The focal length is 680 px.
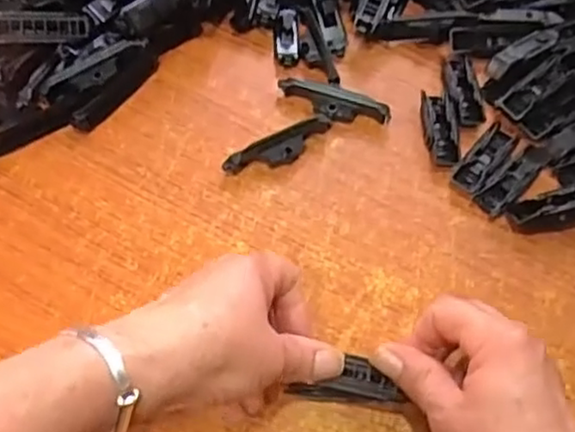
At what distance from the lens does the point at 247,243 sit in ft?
1.45

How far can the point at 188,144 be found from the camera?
0.48m

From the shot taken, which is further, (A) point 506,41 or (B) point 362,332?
(A) point 506,41

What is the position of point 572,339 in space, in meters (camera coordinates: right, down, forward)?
(0.174, 0.075, 0.421)

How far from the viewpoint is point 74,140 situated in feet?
1.54

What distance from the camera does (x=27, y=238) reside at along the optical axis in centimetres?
42.9

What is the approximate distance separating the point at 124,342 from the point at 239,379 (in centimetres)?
5.8

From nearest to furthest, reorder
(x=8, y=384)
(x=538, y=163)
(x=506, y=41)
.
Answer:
(x=8, y=384)
(x=538, y=163)
(x=506, y=41)

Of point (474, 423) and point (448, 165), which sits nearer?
point (474, 423)

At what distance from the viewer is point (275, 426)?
0.38 metres

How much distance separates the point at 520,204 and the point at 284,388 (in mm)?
203

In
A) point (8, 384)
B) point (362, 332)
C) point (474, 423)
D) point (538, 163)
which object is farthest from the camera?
point (538, 163)

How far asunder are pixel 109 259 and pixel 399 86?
248mm

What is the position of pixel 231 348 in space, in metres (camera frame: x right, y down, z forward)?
(-0.025, 0.058, 0.300)

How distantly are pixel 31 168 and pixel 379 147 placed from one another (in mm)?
239

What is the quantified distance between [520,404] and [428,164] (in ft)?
0.68

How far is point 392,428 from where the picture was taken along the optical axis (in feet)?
1.26

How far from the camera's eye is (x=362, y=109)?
494mm

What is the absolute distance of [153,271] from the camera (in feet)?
1.39

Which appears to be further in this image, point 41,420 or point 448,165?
point 448,165

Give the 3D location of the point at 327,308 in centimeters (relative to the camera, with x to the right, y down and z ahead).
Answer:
(2.5, 5.7, 41.8)

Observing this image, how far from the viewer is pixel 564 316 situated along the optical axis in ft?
1.41

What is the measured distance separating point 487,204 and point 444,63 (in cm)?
12.2
